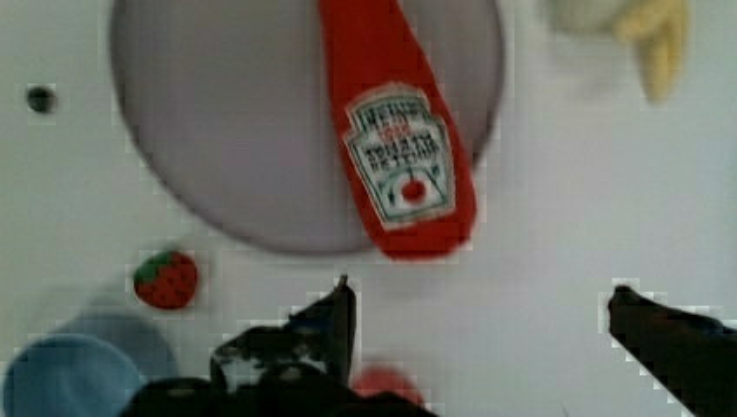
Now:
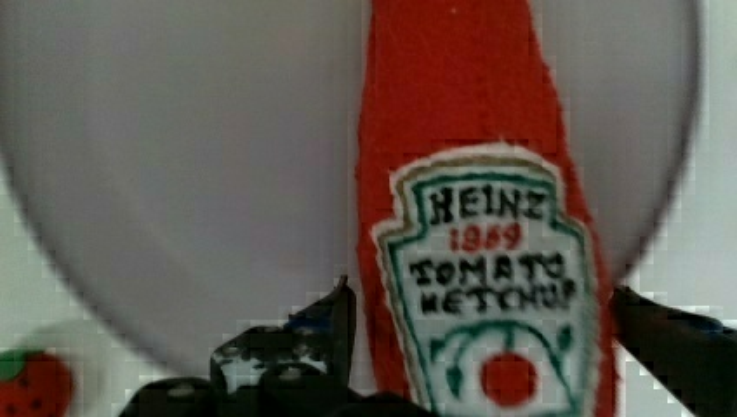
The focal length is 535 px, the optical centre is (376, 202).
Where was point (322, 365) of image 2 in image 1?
on the gripper
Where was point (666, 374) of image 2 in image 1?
on the gripper
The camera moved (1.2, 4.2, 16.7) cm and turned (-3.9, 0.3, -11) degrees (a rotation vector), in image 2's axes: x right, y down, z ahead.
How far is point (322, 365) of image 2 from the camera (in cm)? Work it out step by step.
In image 1: it moves with the camera, so can't triangulate
Depth by eye ≈ 10.7 cm
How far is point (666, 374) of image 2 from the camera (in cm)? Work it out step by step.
In image 1: it moves with the camera, so can't triangulate
Depth by eye ≈ 14.0 cm
